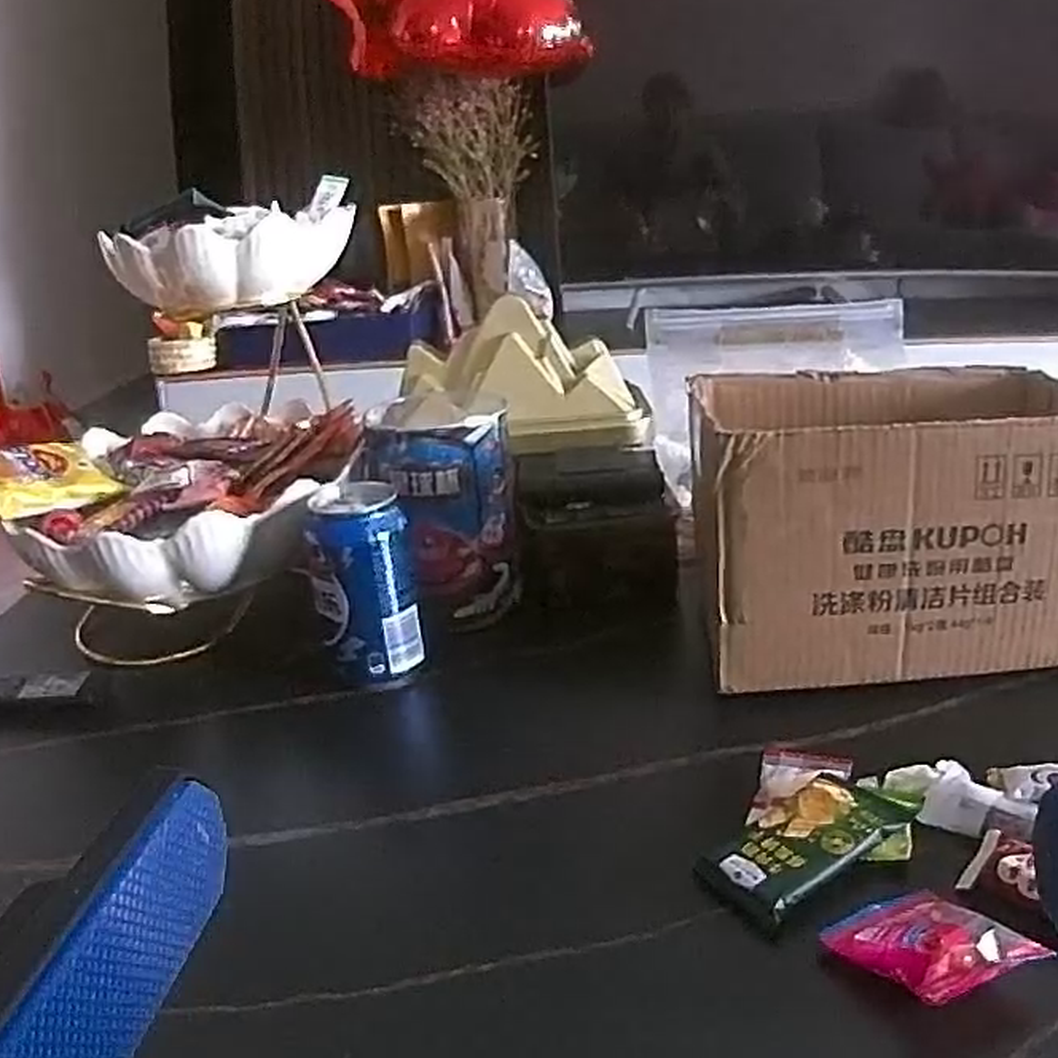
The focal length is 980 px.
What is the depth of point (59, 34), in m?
2.62
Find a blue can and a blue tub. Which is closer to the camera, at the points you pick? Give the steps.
Blue can: pixel (368, 583), depth ≈ 53.7 cm
Blue tub: pixel (451, 509), depth ≈ 60.2 cm
Compare the depths: 53.7 < 60.2
Closer to the camera: blue can
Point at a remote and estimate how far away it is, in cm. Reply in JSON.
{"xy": [5, 692], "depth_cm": 53.1}
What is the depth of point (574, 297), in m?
1.91
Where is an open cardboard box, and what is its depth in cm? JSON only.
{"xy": [902, 525], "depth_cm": 49.2}
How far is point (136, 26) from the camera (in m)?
3.07
